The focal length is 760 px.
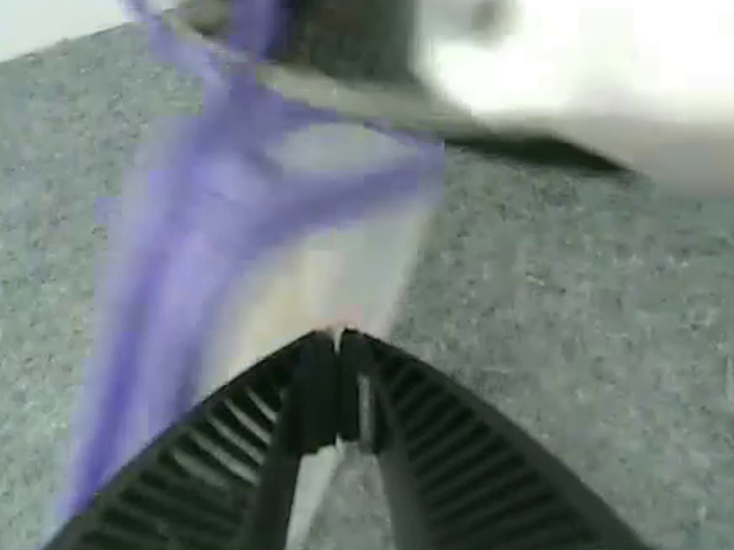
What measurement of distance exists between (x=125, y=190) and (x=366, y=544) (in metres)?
0.202

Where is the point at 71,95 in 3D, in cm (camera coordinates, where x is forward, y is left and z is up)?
(40.8, 15.8, 9.6)

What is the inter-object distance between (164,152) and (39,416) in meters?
0.138

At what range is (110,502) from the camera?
94 millimetres

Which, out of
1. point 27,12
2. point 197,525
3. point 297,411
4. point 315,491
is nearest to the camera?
point 197,525

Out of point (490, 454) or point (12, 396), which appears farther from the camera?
point (12, 396)

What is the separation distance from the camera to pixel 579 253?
13.52 inches

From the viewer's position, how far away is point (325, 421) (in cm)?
12.8

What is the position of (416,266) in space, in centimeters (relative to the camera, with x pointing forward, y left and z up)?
(34.4, -2.3, 0.4)

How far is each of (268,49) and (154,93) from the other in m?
0.309

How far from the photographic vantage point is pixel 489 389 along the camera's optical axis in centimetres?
31.6

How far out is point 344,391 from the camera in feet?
0.428

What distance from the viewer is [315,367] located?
12.6 centimetres

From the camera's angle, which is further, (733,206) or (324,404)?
(733,206)

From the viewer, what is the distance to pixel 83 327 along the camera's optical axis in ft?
1.119

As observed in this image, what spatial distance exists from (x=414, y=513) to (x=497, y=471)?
0.040 ft

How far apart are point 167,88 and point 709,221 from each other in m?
0.282

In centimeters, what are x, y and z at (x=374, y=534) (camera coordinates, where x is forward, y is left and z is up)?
(29.3, -0.3, -9.7)

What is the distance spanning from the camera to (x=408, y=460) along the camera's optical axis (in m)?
0.103

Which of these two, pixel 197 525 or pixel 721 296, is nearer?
pixel 197 525

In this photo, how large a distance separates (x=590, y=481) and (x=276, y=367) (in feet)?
0.686

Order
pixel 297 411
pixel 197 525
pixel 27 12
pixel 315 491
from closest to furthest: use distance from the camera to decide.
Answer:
pixel 197 525 < pixel 297 411 < pixel 315 491 < pixel 27 12

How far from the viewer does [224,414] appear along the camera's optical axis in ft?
0.368
